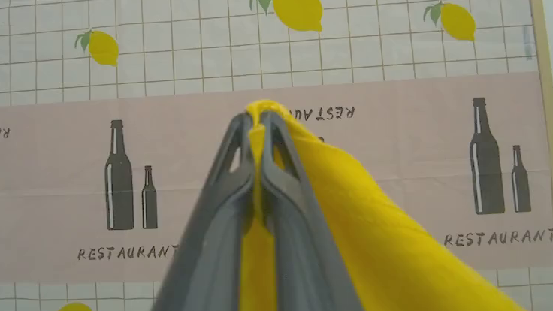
Input: I'd like to know the distance between the point at (94,279) and the point at (175,170).
(A) 9 inches
(B) 16 inches
(C) 5 inches
Output: A
Input: Could you estimate how far the point at (94,279) is from the camera?
(A) 9 inches
(B) 24 inches
(C) 40 inches
(D) 14 inches
Output: B
Input: Estimate depth: the point at (175,170).
(A) 12 inches
(B) 7 inches
(C) 44 inches
(D) 24 inches
Output: D
Input: How far away from the viewer does the point at (522,56) sit?
(A) 24 inches
(B) 41 inches
Output: A
